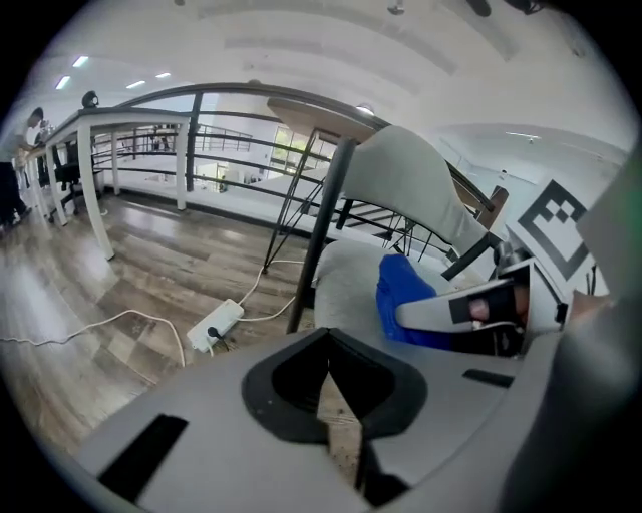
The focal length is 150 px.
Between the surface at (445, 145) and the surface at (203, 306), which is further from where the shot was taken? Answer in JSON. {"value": "surface at (445, 145)"}
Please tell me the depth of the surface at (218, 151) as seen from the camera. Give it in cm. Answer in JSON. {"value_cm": 94.8}
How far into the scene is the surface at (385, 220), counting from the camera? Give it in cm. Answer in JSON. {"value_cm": 267.6}
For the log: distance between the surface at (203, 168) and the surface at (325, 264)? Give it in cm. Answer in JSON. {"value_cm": 147.3}
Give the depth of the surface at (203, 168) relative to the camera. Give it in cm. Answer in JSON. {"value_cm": 99.4}
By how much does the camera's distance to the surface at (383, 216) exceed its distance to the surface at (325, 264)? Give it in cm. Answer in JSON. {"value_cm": 237.7}
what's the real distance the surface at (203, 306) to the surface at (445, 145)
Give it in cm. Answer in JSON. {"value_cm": 518.5}
